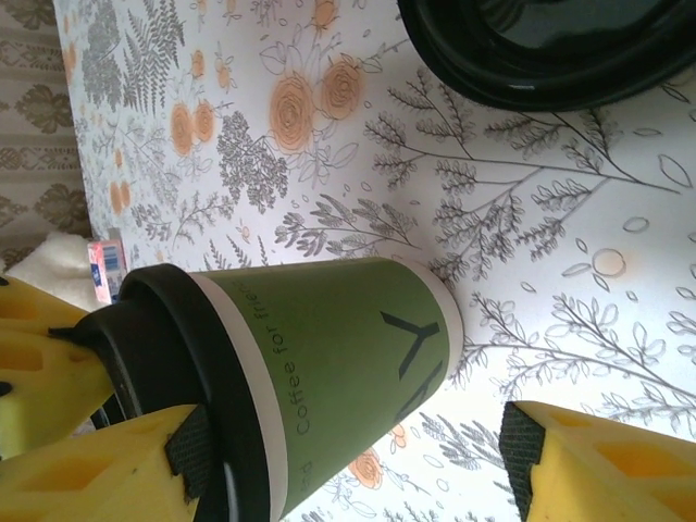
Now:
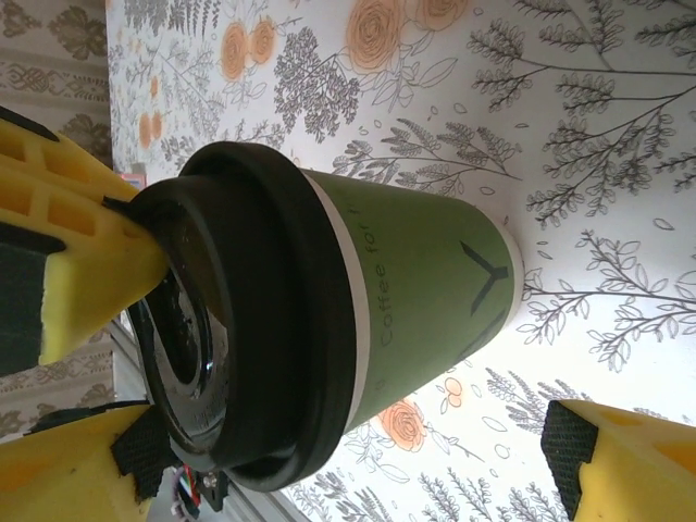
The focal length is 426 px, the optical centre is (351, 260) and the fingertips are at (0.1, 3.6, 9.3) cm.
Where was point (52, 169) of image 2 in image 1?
[2, 314]
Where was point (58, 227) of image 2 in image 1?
[6, 371]
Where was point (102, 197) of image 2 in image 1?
[47, 329]
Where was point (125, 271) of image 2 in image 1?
[74, 393]
